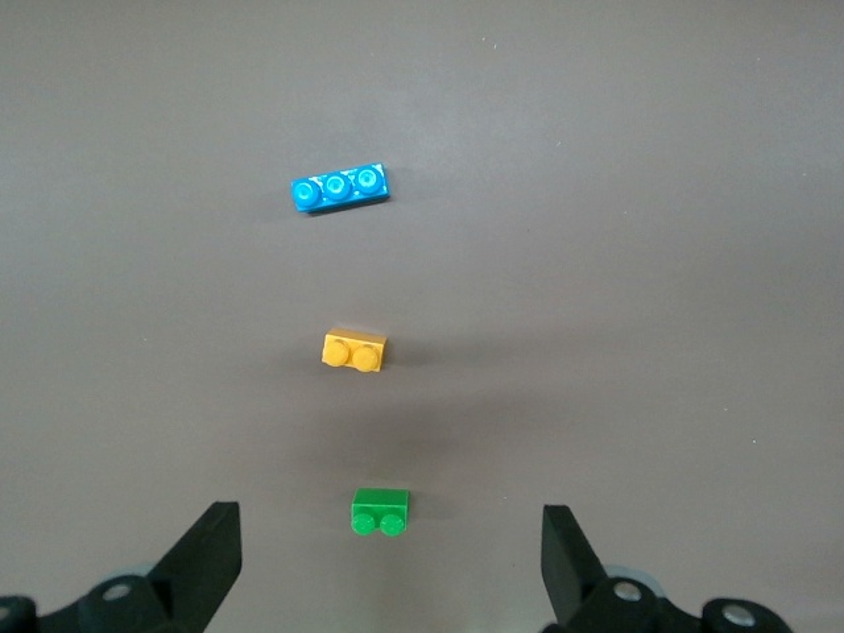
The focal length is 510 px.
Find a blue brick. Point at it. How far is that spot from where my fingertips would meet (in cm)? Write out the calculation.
Where the fingertips would meet: at (394, 515), depth ≈ 16.4 cm
Blue brick: at (359, 185), depth ≈ 50.7 cm
Forward = object depth - fingertip depth = 50.7 - 16.4 = 34.3 cm
Right of the fingertips ≈ -5.6 cm
Down from the fingertips ≈ -19.8 cm
Distance = √(forward² + right² + down²) = √(34.3² + (-5.6)² + (-19.8)²) = 40.0 cm
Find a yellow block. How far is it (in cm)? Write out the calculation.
Pixel: (347, 348)
Edge pixels: (325, 345), (381, 355)
Apparent span = √((381 - 325)² + (355 - 345)²) = 57 px
True span ≈ 6.0 cm
Distance from the camera = focal length · true span / apparent span = 510 · 6.0 / 57 = 53.7 cm
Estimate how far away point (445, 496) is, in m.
0.619
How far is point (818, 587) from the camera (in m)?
0.640
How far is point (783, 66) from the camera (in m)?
0.528
